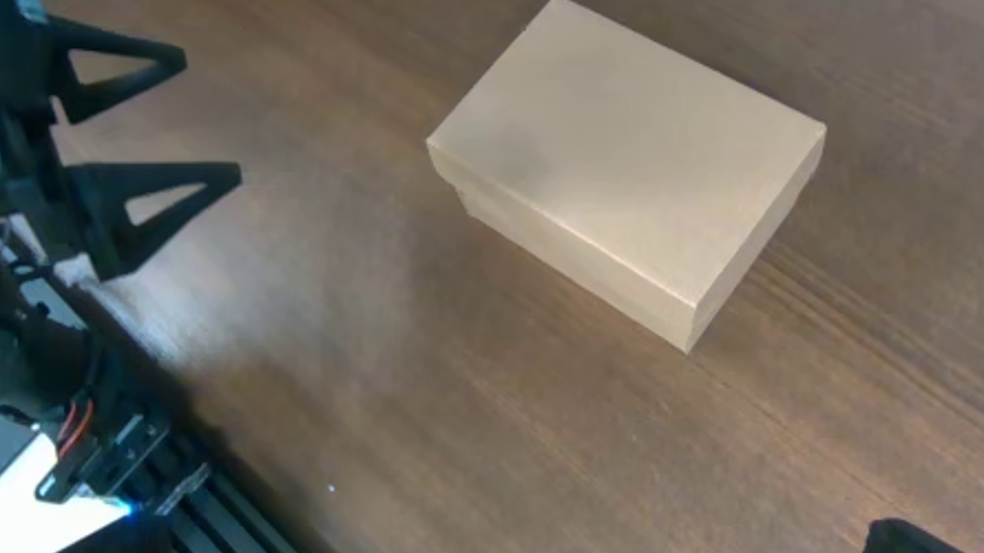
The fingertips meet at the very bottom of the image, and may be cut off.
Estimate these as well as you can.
Measured against the claw, the box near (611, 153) lies right.
The axial distance from the jaws to the box is 346 mm.
